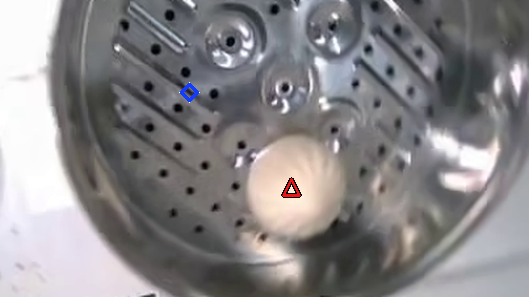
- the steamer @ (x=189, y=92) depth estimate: 12.2 inches
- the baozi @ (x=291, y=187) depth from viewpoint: 12.2 inches
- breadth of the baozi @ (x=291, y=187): 2.9 inches
